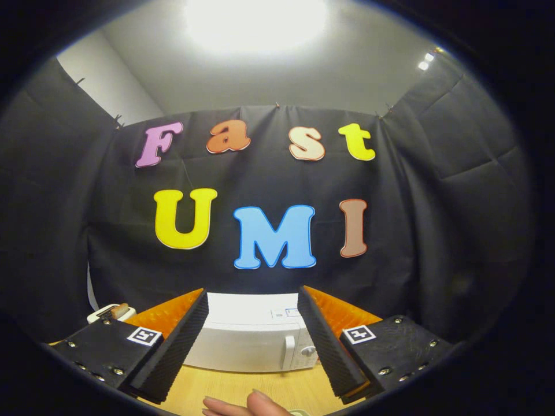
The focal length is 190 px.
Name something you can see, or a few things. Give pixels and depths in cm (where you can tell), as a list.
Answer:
- microwave [248,338]: 32.6 cm
- wooden table [237,390]
- plate [111,312]

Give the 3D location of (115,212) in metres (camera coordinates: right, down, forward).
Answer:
(-0.757, 0.017, 0.653)

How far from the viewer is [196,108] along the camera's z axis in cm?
192.0

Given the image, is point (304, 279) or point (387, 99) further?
point (387, 99)

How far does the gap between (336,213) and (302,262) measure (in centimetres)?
27.5

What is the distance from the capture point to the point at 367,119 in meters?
0.98

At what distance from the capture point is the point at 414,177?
75.4 centimetres

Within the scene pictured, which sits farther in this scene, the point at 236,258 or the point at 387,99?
the point at 387,99

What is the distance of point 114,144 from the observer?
0.76 m

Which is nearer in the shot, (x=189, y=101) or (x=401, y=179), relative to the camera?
(x=401, y=179)

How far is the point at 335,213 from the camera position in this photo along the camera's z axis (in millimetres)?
784

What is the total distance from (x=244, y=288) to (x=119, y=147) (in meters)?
1.11

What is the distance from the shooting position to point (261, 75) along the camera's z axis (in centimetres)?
151.8

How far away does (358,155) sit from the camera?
2.896 ft

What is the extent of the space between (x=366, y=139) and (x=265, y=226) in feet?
2.61

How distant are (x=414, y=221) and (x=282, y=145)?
2.494 ft

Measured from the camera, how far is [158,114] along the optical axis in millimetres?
1834

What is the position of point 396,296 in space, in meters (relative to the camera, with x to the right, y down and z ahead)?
(0.587, 0.460, 0.672)
